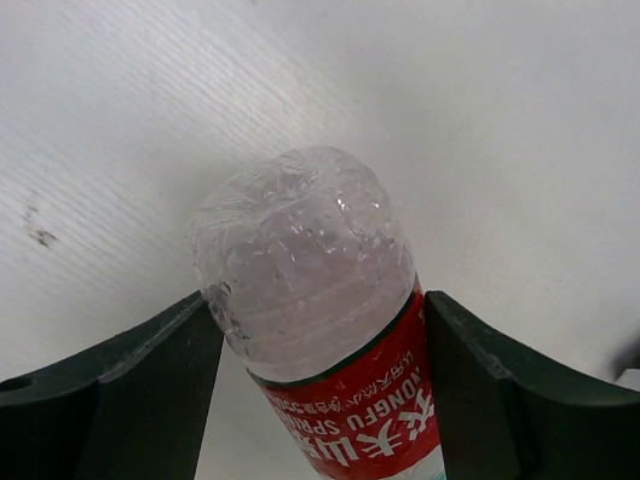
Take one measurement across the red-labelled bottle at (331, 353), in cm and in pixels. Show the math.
Physical size ≈ 5.1 cm
Endpoints: (258, 385), (424, 315)
Size in the image = √((424 − 258)² + (385 − 315)²) = 180 px
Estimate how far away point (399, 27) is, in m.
0.209
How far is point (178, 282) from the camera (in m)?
0.205
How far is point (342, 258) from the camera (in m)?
0.120
